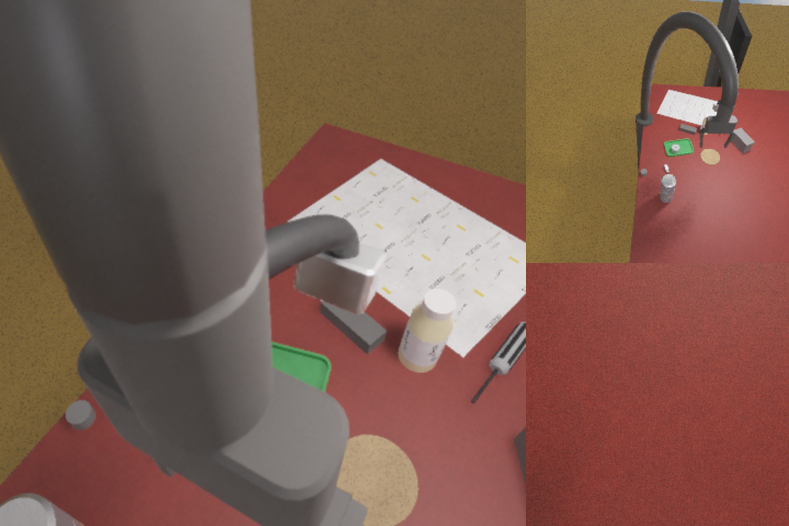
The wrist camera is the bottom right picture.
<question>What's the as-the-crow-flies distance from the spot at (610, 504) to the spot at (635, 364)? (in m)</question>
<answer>0.142 m.</answer>
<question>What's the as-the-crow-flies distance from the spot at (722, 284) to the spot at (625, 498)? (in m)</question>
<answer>0.214 m.</answer>
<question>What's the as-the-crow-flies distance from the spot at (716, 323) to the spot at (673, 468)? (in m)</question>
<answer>0.139 m.</answer>
